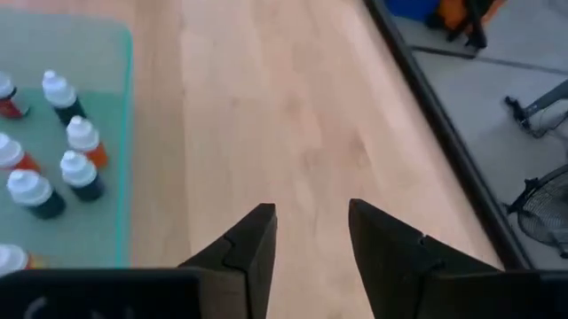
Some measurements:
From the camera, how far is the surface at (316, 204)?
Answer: 263 millimetres
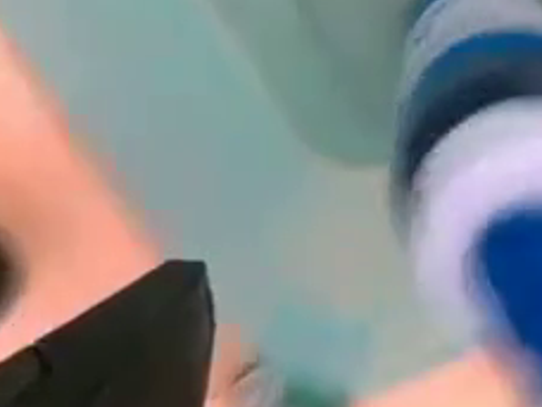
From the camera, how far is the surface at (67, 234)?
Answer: 209 millimetres
